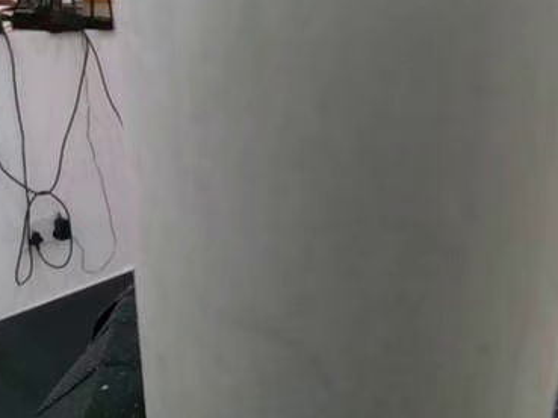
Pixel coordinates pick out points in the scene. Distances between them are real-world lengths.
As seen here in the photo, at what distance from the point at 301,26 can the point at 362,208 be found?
15 mm

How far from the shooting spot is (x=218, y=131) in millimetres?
49

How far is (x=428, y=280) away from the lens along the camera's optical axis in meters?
0.051

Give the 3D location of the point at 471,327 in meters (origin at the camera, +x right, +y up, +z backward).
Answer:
(0.016, -0.010, -0.053)

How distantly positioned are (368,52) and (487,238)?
0.018 metres

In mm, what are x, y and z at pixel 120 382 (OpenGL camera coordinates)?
(-18, -20, -68)

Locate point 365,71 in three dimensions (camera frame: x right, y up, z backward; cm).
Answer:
(0.6, 1.0, -4.6)

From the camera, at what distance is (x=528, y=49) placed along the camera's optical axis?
0.155ft

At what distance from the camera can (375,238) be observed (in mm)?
50

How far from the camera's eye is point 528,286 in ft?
0.178

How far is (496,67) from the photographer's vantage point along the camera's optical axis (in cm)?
4.7

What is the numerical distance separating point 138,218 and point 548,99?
3.6 centimetres

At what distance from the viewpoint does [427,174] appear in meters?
0.048

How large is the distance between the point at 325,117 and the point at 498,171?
1.5cm

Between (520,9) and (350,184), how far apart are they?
0.059 ft

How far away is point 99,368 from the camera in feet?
0.232

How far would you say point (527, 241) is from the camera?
0.173ft
